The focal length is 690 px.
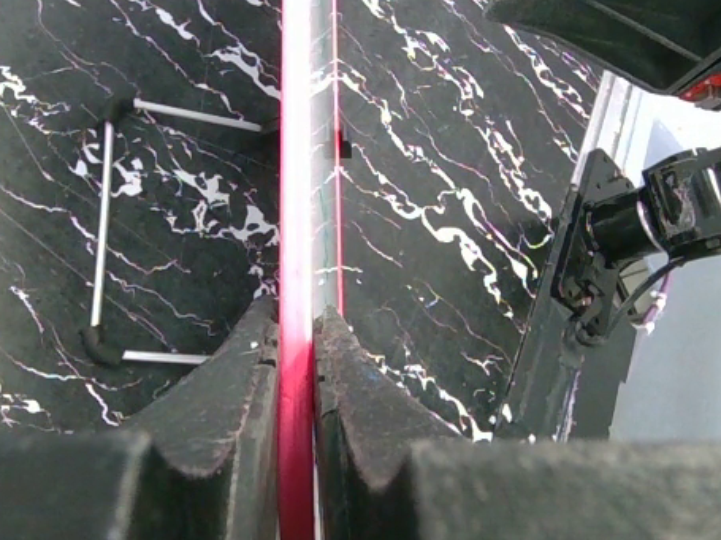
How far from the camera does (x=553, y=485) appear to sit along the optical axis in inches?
1.28

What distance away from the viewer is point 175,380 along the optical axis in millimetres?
374

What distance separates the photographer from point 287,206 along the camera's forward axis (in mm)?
130

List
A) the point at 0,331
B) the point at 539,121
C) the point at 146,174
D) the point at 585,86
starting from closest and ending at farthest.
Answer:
the point at 0,331, the point at 146,174, the point at 539,121, the point at 585,86

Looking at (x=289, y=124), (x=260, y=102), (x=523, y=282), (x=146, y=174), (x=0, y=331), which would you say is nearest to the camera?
(x=289, y=124)

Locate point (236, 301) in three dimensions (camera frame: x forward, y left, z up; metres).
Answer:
(0.411, 0.075, -0.019)

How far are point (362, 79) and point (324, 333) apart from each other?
0.443 meters

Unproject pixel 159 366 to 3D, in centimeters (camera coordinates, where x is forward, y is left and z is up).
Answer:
(37.0, 11.0, -5.3)

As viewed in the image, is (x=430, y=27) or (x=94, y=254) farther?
(x=430, y=27)

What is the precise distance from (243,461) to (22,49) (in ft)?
1.223

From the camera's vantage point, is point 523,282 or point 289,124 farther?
point 523,282

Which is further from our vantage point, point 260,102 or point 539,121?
point 539,121

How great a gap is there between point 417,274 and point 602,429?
0.750 feet

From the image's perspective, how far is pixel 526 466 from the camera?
0.108ft

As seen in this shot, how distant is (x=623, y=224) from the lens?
63.0cm

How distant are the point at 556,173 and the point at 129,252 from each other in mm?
441

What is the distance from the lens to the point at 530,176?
2.097 ft

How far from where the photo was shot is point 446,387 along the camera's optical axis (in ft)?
1.656

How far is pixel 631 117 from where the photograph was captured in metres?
0.793

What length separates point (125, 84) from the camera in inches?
15.59

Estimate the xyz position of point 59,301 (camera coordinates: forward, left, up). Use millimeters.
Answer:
(343, 156, -16)

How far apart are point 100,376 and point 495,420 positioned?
0.990 ft

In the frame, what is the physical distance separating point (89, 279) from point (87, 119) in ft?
0.308
